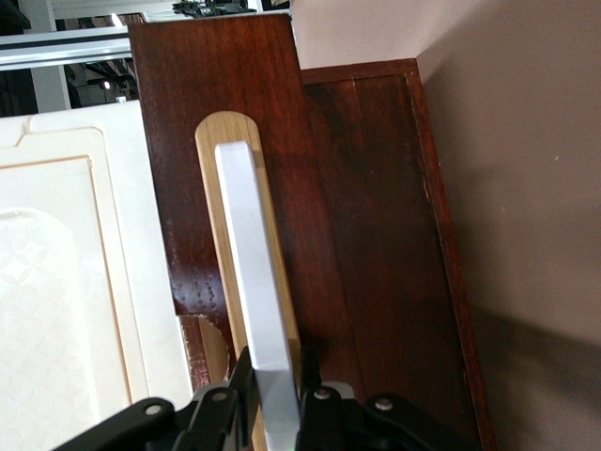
Can you tell how far the surface at 482,395 is from the camera (mm)? No need to be exact. -> approx. 269 mm
Estimate depth: the surface at 556,46. [mm] No need to be exact. -> approx. 147 mm
Please report the distance between the lens and the surface at 52,55. [mm] No need to be exact. -> approx. 644 mm
Tell me if the surface at 77,408 is nearer to the camera than 350 mm. -> yes
From this vantage point, how far off is the surface at 409,373 (mm)? No need to be exact. -> approx. 266 mm
